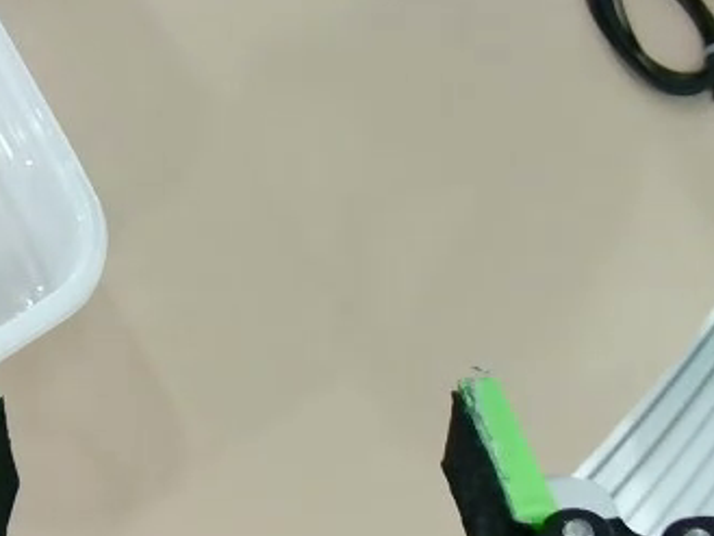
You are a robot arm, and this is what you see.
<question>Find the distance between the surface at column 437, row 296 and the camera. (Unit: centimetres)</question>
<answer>That's 49.0 centimetres.</answer>
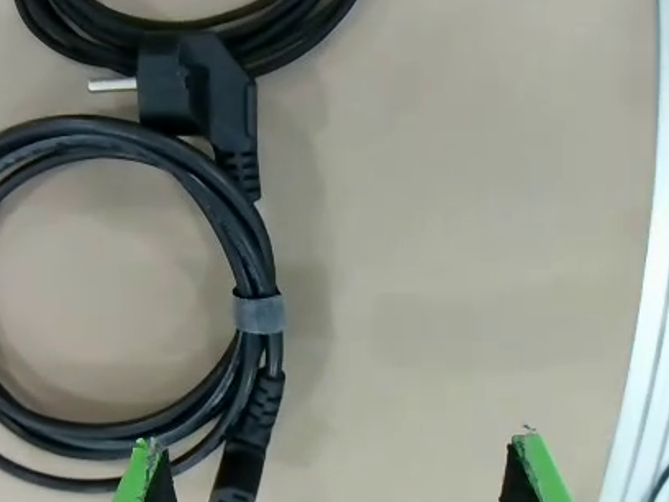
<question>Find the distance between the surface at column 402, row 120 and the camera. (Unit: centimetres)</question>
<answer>That's 22.8 centimetres.</answer>
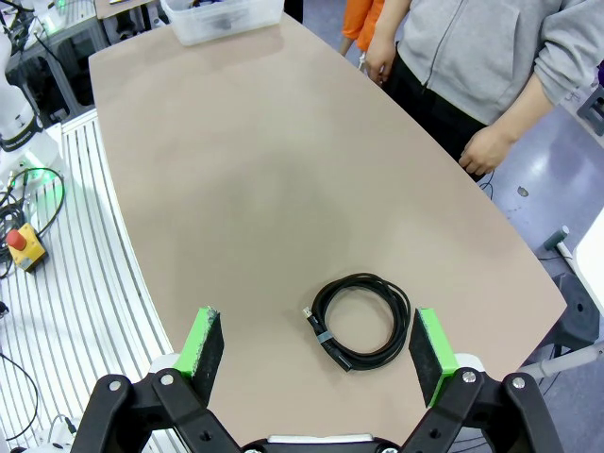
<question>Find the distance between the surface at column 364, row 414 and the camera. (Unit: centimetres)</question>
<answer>That's 40.1 centimetres.</answer>
